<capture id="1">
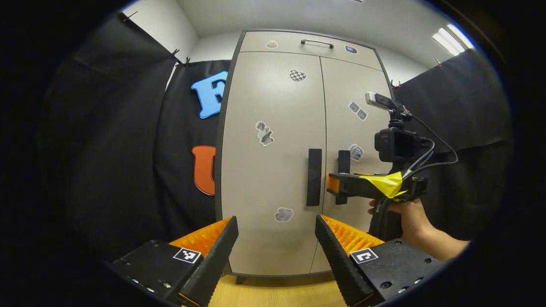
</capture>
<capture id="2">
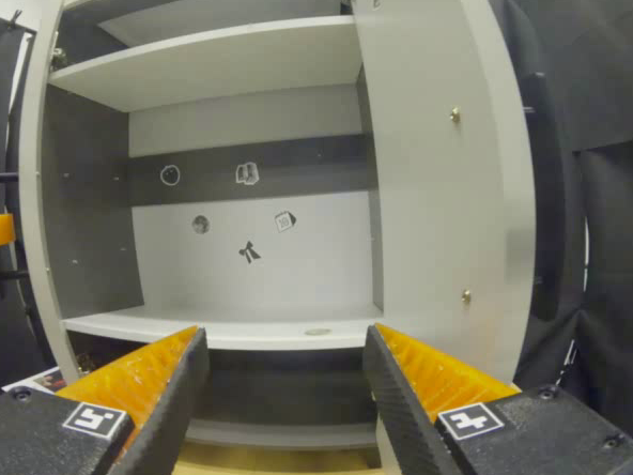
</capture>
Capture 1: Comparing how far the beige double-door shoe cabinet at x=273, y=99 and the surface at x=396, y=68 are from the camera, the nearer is the beige double-door shoe cabinet at x=273, y=99.
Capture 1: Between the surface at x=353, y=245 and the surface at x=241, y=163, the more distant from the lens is the surface at x=241, y=163.
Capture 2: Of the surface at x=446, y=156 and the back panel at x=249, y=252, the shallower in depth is the surface at x=446, y=156.
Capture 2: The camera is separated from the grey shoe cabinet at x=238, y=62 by 437 millimeters.
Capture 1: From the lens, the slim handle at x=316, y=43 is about 376 millimeters away.
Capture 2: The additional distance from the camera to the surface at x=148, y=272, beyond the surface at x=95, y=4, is 323 millimeters.
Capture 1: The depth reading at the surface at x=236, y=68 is 358 millimeters.
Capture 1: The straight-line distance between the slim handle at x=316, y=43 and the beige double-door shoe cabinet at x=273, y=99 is 302 millimeters.
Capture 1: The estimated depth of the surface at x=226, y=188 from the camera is 341 millimeters.
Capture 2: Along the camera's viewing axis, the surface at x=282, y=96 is 592 millimeters out.
